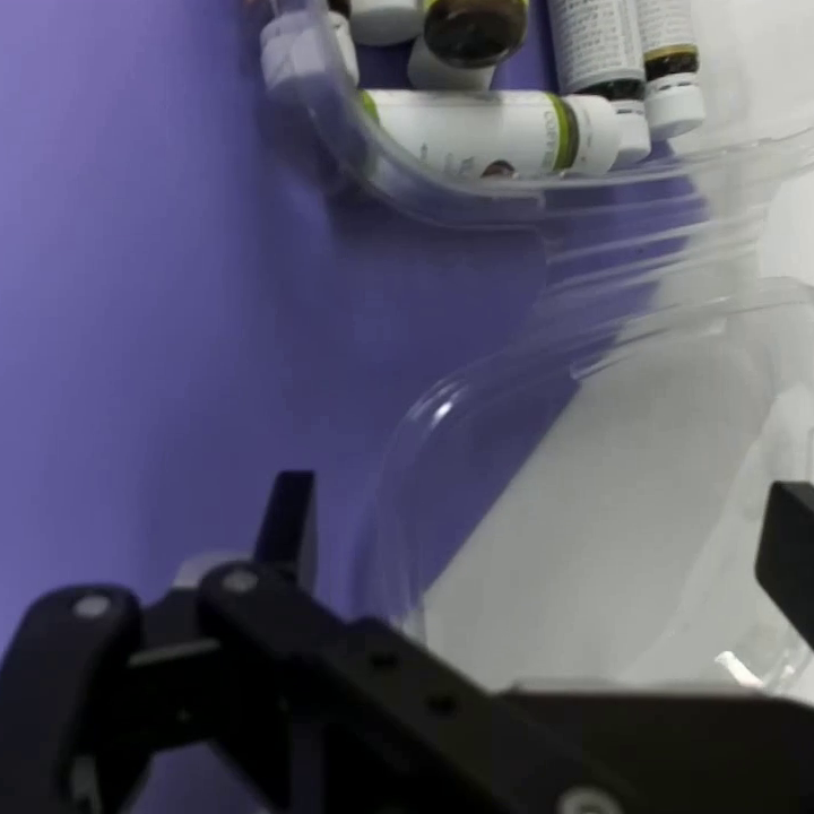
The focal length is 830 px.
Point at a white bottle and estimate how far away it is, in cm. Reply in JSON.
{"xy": [505, 133], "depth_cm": 20.4}
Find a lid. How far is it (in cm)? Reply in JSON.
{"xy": [587, 461], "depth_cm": 24.8}
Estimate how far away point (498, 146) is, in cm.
20.3
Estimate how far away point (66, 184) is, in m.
0.175
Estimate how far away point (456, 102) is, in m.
0.198
